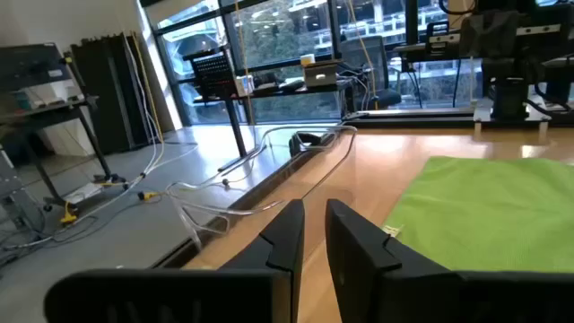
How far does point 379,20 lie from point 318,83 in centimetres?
146.7

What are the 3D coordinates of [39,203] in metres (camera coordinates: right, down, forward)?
(-2.602, 0.408, 2.992)

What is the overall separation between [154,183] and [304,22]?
2340 mm

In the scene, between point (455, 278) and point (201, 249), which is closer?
point (455, 278)

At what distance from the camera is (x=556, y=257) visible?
284mm

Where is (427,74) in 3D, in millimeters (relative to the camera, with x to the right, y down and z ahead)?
(1260, -815, 2639)

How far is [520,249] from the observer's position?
0.301 metres

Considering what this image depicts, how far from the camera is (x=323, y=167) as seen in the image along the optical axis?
588mm

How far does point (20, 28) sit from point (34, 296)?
3252 millimetres

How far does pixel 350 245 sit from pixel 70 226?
323.7 cm

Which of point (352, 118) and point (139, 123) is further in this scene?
point (139, 123)

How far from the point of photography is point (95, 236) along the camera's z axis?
231.8 centimetres

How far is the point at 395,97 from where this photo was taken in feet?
8.110

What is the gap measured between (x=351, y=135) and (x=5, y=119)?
10.403 ft

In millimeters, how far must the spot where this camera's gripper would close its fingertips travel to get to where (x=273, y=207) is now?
369

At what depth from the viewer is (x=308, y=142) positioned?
68.9cm

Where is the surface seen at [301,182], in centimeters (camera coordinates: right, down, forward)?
(2.3, 3.5, 54.7)

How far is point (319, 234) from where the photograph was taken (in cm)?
38.9

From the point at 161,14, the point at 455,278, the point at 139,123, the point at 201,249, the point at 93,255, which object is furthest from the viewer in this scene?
the point at 139,123

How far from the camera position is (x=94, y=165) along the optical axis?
385.7 cm

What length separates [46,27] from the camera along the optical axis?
3.426 metres

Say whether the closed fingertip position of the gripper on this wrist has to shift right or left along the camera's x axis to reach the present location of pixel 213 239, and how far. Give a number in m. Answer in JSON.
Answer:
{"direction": "left", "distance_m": 0.121}

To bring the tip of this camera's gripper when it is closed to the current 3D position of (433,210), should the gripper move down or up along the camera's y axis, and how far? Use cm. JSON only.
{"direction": "down", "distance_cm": 4.4}

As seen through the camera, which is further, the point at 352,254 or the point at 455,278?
the point at 352,254

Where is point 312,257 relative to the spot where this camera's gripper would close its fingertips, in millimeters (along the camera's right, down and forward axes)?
(18, 94, 244)

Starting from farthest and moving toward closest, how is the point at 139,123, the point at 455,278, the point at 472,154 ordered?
the point at 139,123
the point at 472,154
the point at 455,278

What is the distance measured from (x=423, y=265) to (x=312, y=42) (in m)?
3.367
